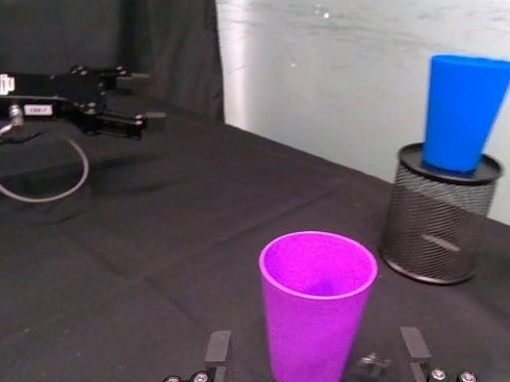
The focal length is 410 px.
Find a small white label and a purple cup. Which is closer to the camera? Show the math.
Small white label: at (32, 109), depth ≈ 37.0 cm
Purple cup: at (317, 275), depth ≈ 26.3 cm
Comparison: 26.3 < 37.0
Closer to the camera: purple cup
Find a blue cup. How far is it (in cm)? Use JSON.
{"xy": [467, 85], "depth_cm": 29.0}
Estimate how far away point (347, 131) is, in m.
0.915
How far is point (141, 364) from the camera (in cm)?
25.3
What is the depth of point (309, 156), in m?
0.607
